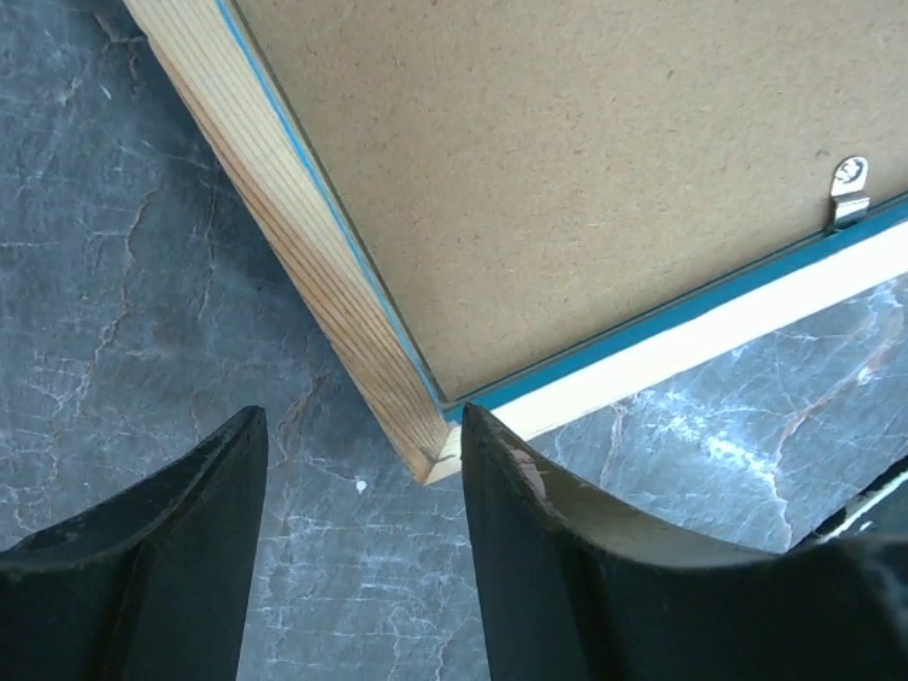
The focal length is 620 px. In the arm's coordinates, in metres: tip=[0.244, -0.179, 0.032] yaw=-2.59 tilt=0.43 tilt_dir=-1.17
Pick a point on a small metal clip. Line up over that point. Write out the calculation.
Small metal clip: pixel (850, 202)
Where the gripper would land: (360, 408)
Error right in the picture ≈ 0.123 m
Error up in the picture ≈ 0.048 m
Picture right, in the arm's axes = (cos(yaw), sin(yaw)) = (cos(-2.59), sin(-2.59)) = (-0.852, -0.524)
Picture up, in the arm's axes = (-sin(yaw), cos(yaw)) = (0.524, -0.852)
Move = error right × picture right + error up × picture up = 0.123 × (-0.852, -0.524) + 0.048 × (0.524, -0.852) = (-0.080, -0.105) m
Goal = tip + move = (0.244, -0.179) + (-0.080, -0.105) = (0.164, -0.284) m
Length of the move = √((-0.080)² + (-0.105)²) = 0.132 m
Lined up before the move (within 0.02 m)? 0.132 ≥ 0.02, so no
